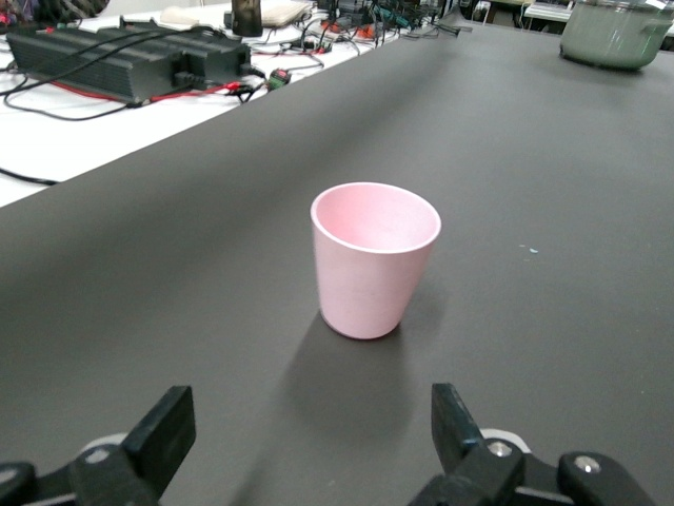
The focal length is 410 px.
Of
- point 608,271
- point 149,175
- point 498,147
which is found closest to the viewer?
point 608,271

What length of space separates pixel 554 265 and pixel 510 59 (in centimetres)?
92.3

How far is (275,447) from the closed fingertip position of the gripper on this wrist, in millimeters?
60

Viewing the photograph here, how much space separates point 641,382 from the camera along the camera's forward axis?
10.27 inches

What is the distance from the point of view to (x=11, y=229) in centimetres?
32.9

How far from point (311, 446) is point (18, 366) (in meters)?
0.174

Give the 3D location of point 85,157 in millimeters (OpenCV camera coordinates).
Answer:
(-284, -111, 451)

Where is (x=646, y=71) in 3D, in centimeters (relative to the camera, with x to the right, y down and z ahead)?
(83.8, -51.1, 111.1)

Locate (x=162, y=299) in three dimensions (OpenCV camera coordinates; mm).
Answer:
(-123, 29, 282)

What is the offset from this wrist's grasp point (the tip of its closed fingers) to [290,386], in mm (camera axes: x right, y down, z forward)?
(-19, 13, 72)

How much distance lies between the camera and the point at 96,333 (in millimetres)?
254

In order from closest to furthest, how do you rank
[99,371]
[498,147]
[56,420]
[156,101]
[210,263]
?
[56,420] < [99,371] < [210,263] < [498,147] < [156,101]

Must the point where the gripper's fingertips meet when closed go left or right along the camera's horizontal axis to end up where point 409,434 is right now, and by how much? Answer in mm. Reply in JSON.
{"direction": "right", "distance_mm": 47}

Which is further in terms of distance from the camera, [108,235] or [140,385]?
[108,235]

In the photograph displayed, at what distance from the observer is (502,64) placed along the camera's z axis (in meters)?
1.009

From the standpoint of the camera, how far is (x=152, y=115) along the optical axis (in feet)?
1.850

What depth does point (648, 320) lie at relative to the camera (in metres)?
0.307

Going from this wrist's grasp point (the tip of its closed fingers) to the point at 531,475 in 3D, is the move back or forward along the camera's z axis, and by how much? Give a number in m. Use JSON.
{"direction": "back", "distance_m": 0.063}

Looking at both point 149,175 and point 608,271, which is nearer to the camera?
point 608,271

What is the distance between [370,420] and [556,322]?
0.545 feet

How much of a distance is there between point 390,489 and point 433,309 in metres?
0.134

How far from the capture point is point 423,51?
1.055m

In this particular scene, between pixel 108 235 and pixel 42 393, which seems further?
pixel 108 235

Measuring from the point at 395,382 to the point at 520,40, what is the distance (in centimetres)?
146.6

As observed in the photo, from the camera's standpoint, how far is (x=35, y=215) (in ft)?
1.137

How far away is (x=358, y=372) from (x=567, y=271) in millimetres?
218

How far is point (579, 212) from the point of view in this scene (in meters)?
0.437
